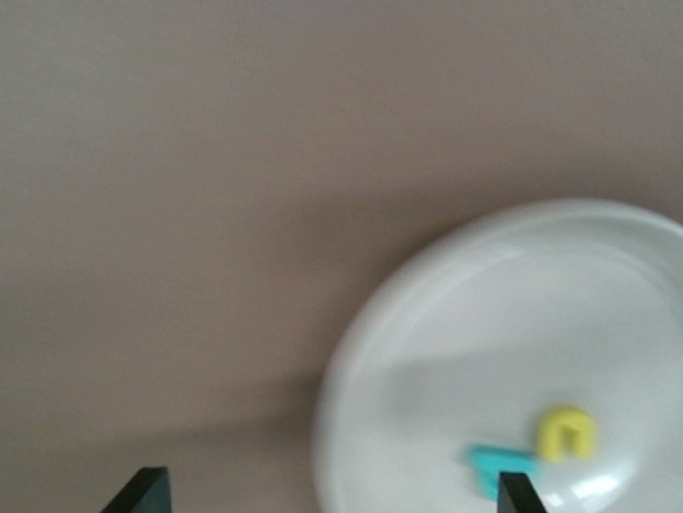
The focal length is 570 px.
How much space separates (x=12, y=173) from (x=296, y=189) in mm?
104

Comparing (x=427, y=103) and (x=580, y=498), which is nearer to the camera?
(x=427, y=103)

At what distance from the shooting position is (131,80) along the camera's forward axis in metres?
0.213

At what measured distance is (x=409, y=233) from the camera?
23.0 centimetres

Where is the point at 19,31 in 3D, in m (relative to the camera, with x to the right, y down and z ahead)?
(-0.112, -0.079, 0.208)

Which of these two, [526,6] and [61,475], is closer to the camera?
[526,6]

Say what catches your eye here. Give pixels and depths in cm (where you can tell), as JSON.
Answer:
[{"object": "teal-blue foam letter", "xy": [496, 468]}, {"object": "plate", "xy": [387, 363], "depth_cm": 23.2}]

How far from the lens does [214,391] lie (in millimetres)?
240

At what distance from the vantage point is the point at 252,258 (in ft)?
0.752

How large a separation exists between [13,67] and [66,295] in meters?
0.085

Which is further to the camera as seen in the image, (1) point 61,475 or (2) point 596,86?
(1) point 61,475

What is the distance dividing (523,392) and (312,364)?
9.2 centimetres

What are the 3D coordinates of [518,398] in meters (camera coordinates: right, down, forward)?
(0.078, 0.062, 0.243)

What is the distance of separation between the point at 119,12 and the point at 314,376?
0.156 meters

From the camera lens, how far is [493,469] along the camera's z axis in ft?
0.808

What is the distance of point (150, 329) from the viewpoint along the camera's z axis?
9.19 inches

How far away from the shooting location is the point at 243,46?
213 millimetres

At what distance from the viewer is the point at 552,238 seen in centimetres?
22.8
